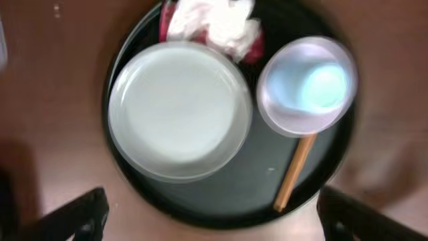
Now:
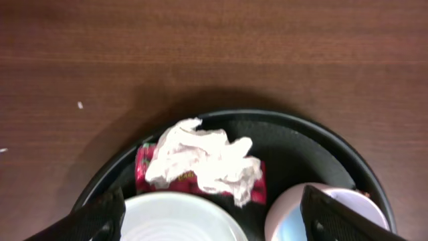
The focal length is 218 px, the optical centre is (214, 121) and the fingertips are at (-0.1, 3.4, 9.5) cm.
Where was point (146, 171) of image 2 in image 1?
[169, 25]
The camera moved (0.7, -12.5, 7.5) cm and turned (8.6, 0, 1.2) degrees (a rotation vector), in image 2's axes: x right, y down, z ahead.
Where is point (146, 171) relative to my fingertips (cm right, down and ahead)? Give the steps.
Same point in image 1: (169, 25)
Lens distortion: small
Corrected for the turn = (169, 25) rotated by (-8.6, 0, -1.2) degrees = (170, 63)
Parallax in y = 63 - 171 = -108 px
Pixels from centre = 63 - 121 = -58 px
Depth = (focal length * move down - pixels from centre * move ahead) / parallax = (218 * (-12.5) - (-58) * 7.5) / (-108) = (-2725 - (-435)) / (-108) = -2290 / (-108) = 21.2 cm
Right of the camera = (x - centre x) * depth / focal length = (146 - 214) * 21.2 / 218 = -6.6 cm
Down from the camera = (y - centre y) * depth / focal length = (171 - 121) * 21.2 / 218 = 4.9 cm
Offset = (right, down, depth) - fingertips = (-6.6, 4.9, 21.2) - (-0.1, 3.4, 9.5) = (-6.5, 1.5, 11.7) cm
Would the fingertips close on that exact spot? no
